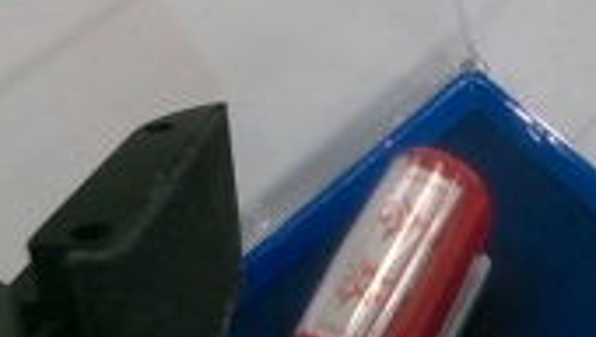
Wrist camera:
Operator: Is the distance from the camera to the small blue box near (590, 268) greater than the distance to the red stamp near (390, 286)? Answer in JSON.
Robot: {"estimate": true}
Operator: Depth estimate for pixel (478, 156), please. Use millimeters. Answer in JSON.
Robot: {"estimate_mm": 183}
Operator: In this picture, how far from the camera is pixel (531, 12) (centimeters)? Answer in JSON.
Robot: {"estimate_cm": 21.9}
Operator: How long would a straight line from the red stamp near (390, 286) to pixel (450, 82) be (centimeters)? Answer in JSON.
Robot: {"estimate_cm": 8.8}
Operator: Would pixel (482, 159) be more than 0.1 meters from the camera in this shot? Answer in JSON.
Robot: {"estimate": true}
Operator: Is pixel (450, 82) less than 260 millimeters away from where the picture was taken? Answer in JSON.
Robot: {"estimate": true}
